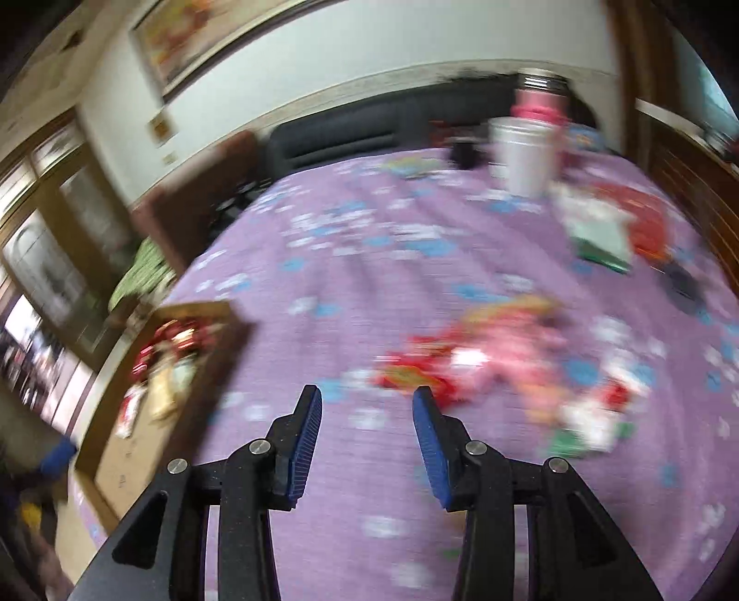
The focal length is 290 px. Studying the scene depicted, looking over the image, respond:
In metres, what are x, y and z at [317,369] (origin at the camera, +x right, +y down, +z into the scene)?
(-0.043, 0.045, 0.245)

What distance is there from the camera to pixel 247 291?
0.36 metres

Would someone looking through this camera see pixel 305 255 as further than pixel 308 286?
Yes

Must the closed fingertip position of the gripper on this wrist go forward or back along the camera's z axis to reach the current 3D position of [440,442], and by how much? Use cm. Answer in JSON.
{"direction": "back", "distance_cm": 4.8}

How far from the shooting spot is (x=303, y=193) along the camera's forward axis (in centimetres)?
56.0

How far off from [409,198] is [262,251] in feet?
0.80

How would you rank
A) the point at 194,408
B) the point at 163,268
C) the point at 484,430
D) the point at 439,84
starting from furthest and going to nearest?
the point at 163,268, the point at 439,84, the point at 194,408, the point at 484,430

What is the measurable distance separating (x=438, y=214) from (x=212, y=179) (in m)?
1.44

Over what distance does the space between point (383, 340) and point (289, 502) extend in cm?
18.8

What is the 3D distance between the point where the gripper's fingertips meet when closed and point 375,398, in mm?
86

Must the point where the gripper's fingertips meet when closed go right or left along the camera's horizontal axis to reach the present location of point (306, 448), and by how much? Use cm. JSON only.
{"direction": "left", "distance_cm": 2.0}

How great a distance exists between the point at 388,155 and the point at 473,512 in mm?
662

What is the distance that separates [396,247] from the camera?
0.32m

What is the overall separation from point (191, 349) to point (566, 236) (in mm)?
458

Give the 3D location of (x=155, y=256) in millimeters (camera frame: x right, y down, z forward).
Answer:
(-1725, -510, 1826)

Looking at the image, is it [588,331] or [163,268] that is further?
[163,268]

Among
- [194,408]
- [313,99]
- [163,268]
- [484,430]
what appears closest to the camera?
[484,430]

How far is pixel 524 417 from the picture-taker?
16.5 cm

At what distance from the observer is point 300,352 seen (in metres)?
0.26

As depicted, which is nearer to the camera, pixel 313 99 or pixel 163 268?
pixel 313 99

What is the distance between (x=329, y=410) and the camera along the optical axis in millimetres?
216

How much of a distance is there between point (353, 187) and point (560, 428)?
49.8 cm

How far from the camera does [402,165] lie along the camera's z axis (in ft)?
1.64

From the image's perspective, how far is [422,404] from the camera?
4.17 inches

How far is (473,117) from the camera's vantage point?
3.318 ft

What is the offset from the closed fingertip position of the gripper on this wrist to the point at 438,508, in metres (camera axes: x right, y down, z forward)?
(0.045, 0.082, 0.016)

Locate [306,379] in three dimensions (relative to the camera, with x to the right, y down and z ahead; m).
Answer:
(-0.052, 0.053, 0.242)
